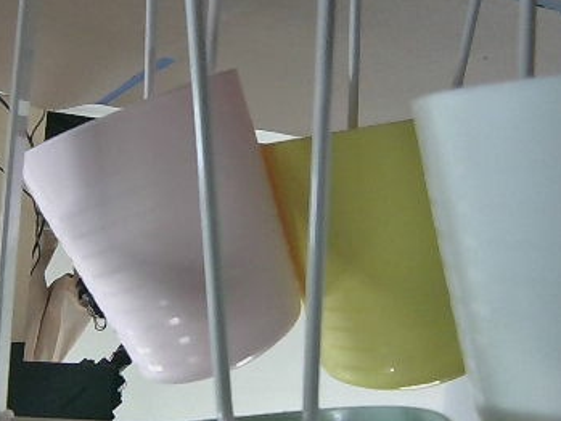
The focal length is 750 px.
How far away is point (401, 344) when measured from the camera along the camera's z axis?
0.22 metres

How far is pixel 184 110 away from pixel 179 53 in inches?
11.12

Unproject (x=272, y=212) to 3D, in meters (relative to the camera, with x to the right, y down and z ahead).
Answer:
(-0.002, 0.001, 0.224)

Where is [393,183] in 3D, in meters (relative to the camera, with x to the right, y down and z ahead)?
(0.031, -0.007, 0.212)

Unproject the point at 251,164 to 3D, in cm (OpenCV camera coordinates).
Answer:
(-0.8, -1.3, 21.5)

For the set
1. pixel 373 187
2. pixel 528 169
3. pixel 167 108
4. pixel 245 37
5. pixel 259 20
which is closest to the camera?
pixel 528 169

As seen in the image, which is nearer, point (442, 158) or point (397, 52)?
point (442, 158)

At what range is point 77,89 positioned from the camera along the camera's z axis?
1.908 feet

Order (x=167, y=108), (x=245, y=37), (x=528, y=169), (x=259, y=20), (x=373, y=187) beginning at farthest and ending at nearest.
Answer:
(x=245, y=37)
(x=259, y=20)
(x=373, y=187)
(x=167, y=108)
(x=528, y=169)

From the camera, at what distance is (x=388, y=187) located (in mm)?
212

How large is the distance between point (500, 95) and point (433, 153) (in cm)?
2.2

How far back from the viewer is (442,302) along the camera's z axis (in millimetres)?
218

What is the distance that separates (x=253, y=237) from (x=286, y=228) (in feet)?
0.07

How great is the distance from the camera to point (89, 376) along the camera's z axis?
1.25 metres

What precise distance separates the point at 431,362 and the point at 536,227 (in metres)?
0.10

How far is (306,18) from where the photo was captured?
1.230 ft

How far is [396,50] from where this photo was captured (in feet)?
1.39

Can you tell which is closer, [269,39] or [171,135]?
[171,135]

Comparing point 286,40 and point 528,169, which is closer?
point 528,169

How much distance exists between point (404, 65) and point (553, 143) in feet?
1.12

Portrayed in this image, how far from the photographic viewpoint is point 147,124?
188 mm

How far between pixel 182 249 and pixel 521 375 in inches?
3.58

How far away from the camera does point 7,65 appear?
51.9 centimetres
